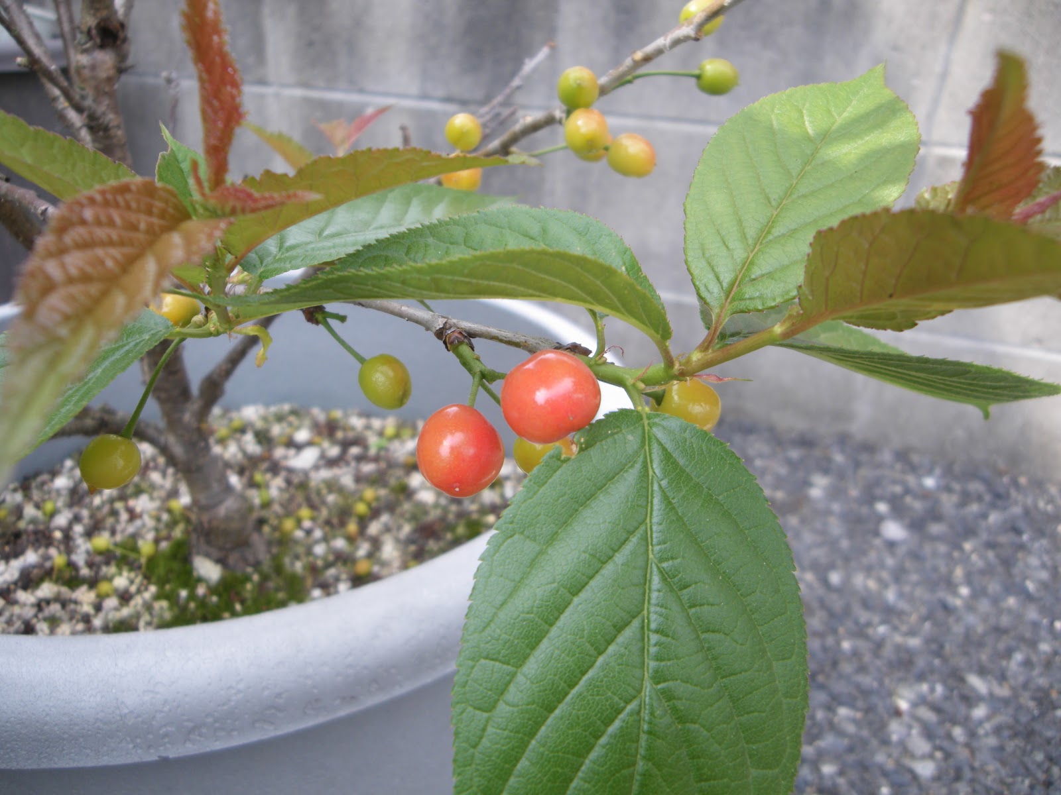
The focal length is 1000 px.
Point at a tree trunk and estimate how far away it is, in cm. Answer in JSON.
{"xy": [203, 474], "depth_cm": 37.2}
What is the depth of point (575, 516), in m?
0.185
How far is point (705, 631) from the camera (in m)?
0.180
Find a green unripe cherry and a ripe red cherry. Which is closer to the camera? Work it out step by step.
Green unripe cherry: at (692, 403), depth: about 21.3 cm
Ripe red cherry: at (550, 397), depth: about 18.0 cm
Depths: 18.0 < 21.3
Closer to the camera: ripe red cherry
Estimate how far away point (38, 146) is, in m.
0.163
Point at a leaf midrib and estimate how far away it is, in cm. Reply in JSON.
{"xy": [774, 216], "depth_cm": 20.3}
